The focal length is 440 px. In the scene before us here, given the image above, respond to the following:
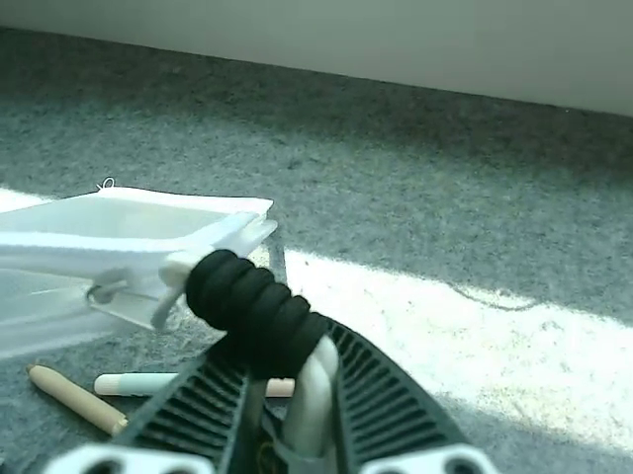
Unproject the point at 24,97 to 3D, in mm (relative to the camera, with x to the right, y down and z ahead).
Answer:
(-285, -132, 419)

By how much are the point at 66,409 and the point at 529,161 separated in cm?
36.7

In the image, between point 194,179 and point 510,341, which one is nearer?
point 510,341

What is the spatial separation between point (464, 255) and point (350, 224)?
8.2 cm

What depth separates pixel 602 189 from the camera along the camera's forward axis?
350 millimetres

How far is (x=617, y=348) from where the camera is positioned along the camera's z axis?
0.263 metres

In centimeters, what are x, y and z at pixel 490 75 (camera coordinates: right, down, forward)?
(15.0, -15.0, 41.5)

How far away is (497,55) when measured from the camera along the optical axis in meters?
0.398

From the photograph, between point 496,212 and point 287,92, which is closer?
point 496,212

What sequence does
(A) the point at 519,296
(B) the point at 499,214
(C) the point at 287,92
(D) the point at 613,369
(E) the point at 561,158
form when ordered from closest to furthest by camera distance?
(D) the point at 613,369 < (A) the point at 519,296 < (B) the point at 499,214 < (E) the point at 561,158 < (C) the point at 287,92

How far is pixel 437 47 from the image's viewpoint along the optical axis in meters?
0.406

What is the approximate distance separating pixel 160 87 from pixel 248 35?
0.100 m

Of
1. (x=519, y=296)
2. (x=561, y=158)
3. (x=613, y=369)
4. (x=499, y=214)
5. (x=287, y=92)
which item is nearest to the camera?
(x=613, y=369)

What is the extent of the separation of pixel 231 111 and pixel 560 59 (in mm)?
292

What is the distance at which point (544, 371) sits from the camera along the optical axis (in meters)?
0.253

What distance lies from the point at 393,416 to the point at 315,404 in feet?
0.062

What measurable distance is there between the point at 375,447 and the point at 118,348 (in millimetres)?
223

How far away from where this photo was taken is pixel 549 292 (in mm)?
287

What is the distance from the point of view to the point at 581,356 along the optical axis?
0.259m

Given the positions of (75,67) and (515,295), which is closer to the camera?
(515,295)

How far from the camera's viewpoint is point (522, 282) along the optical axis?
29.2cm

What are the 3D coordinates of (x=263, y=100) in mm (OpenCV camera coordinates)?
(-60, -129, 419)

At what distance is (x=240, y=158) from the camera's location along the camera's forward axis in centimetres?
36.7
